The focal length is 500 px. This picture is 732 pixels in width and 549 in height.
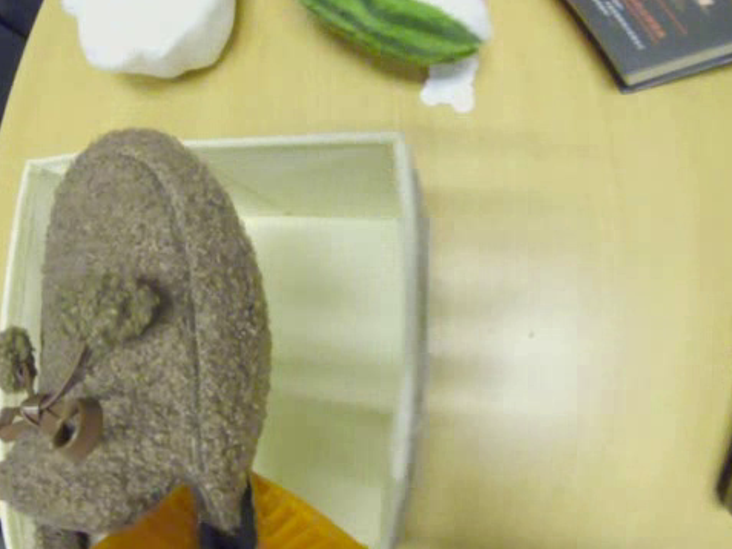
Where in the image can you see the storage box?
(395, 316)

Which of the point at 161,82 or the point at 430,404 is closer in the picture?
the point at 430,404

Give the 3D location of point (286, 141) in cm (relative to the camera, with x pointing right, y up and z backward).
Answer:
(-2.9, 5.8, -18.0)

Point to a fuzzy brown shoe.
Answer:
(149, 316)

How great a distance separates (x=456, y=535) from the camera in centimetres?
30.3

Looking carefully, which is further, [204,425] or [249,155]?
[249,155]

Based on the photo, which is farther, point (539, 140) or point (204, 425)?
point (539, 140)

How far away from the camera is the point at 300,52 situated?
0.379 m

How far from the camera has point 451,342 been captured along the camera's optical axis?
0.326 meters

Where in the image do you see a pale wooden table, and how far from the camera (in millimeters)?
[602,316], 310 millimeters

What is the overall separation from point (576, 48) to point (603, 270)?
0.670 feet

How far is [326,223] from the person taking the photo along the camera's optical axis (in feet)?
1.120

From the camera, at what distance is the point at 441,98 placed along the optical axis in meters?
0.351

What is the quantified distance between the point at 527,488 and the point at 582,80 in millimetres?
341

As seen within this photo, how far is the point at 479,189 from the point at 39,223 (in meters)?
0.280

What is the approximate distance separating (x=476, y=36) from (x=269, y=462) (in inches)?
14.03

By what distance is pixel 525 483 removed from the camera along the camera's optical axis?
0.302m

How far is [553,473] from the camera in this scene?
300mm

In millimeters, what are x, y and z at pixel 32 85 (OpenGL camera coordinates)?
(-373, 259, -438)

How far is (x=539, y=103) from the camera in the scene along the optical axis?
1.111 feet
